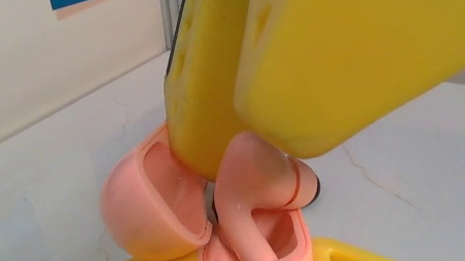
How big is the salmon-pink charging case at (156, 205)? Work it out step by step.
Physical size ~ 2.0 cm
Edges: (123, 159), (190, 252)
Apparent size = sqrt((190 - 123)**2 + (252 - 159)**2) = 115 px
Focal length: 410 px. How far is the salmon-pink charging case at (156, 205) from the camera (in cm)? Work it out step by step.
Distance from the camera = focal length * physical size / apparent size = 410 * 2.0 / 115 = 7.1 cm
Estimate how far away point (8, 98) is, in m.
0.542
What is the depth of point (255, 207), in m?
0.081
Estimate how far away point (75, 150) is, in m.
0.484
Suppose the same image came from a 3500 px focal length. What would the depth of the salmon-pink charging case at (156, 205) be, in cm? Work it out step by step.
Distance from the camera = focal length * physical size / apparent size = 3500 * 2.0 / 115 = 60.9 cm
